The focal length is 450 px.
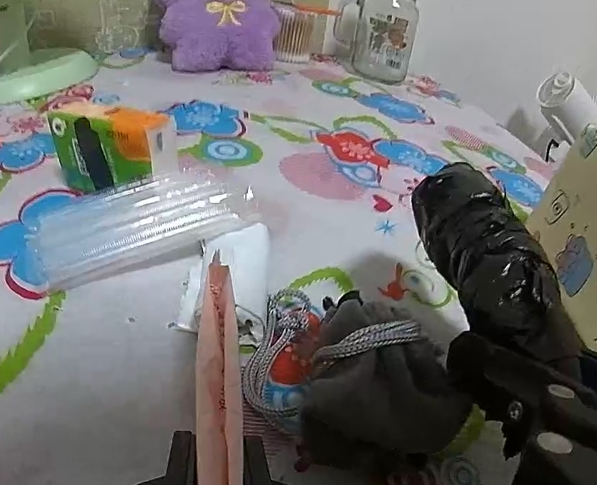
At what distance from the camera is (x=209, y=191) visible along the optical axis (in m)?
0.219

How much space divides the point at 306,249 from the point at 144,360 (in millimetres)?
104

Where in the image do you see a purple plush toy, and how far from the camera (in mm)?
(215, 7), 445 mm

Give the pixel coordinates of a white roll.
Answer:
[240,273]

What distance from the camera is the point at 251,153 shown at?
0.310 meters

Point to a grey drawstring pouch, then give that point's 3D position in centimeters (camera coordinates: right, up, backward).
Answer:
(381,390), at (2.6, -4.3, -12.7)

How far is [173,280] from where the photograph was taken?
0.635 feet

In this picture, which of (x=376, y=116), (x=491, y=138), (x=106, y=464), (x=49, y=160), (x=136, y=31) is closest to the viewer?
(x=106, y=464)

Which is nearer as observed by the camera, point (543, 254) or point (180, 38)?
point (543, 254)

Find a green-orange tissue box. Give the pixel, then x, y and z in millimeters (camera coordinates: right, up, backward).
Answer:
[110,144], at (-92, 53, -208)

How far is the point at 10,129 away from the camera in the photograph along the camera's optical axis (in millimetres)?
313

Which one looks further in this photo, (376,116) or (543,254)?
(376,116)

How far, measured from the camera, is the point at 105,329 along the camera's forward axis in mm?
165

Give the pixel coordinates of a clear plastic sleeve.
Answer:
[128,238]

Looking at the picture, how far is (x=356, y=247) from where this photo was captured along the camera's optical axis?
0.239 m

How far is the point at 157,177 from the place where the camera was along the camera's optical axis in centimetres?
21.8

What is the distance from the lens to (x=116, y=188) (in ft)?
0.732

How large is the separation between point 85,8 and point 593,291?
0.620 metres

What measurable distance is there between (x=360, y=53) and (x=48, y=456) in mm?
554

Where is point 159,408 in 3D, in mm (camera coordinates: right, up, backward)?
(-48, -57, -141)

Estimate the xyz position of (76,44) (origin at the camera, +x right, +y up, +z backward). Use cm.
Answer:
(-28.3, 28.9, -51.8)

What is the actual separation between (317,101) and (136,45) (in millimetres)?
299
